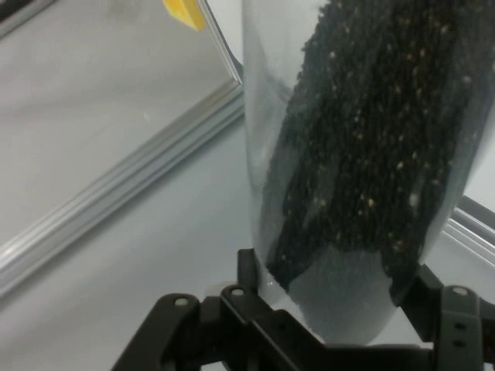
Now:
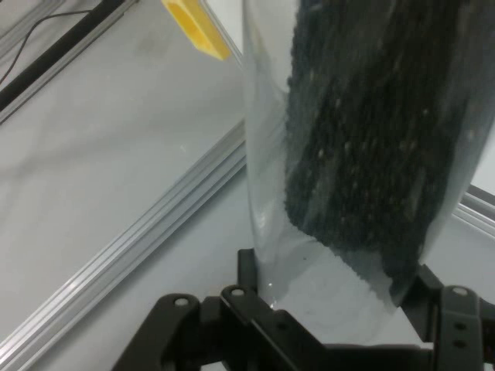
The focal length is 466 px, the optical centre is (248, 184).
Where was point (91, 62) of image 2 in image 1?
[57, 20]
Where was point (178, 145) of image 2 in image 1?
[142, 113]
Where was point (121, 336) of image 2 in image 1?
[68, 296]
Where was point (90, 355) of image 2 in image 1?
[34, 314]
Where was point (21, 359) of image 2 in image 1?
out of view
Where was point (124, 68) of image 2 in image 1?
[91, 29]
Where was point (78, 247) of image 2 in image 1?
[29, 206]
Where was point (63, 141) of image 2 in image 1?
[21, 98]
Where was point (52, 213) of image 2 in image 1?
[4, 170]
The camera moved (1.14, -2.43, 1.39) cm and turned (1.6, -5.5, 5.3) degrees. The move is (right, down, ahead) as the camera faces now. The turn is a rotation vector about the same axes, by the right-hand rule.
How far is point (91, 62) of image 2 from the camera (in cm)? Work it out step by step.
Same point in image 1: (57, 20)
Lens distortion: small
With the camera's turn undone = (57, 20) rotated by (-1.6, 5.5, -5.3) degrees = (96, 55)
Parallax in y = 55 − 62 = -7 px, too small to triangulate
Depth by eye ≈ 155.1 cm
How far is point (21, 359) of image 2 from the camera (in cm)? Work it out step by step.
Same point in image 1: out of view, so can't triangulate
Depth by eye ≈ 89.4 cm
